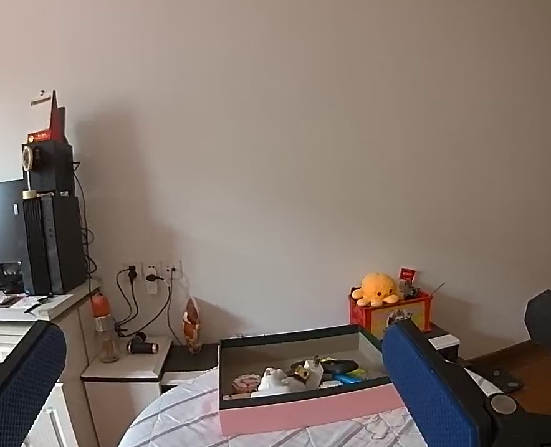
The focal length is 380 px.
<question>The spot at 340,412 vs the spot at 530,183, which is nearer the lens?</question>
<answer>the spot at 340,412</answer>
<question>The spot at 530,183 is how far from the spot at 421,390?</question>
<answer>2.26 metres</answer>
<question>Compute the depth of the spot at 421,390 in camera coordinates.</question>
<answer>0.09 metres</answer>
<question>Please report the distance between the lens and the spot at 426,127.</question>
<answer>1.72 metres</answer>
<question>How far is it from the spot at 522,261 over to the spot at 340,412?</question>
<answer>1.88 metres</answer>
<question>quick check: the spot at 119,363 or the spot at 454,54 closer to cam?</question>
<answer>the spot at 119,363</answer>
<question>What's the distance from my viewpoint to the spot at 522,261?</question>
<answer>1.83 metres</answer>
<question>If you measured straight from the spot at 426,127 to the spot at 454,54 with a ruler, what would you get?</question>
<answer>0.48 metres</answer>
